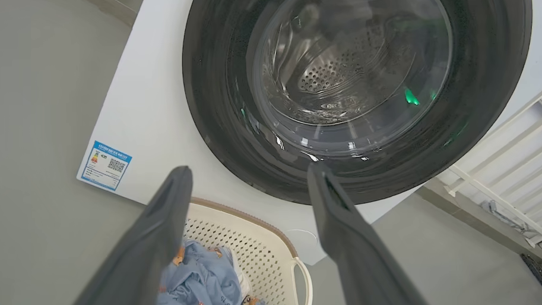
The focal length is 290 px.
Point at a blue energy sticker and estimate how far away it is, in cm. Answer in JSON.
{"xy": [107, 163], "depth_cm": 51.1}
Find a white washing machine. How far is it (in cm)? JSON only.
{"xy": [336, 34], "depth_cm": 43.8}
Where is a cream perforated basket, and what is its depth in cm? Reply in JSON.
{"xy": [218, 225], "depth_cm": 56.0}
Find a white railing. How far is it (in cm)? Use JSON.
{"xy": [534, 167], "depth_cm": 163.4}
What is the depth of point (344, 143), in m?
0.53
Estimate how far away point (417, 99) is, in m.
0.47
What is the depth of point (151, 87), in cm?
42.9
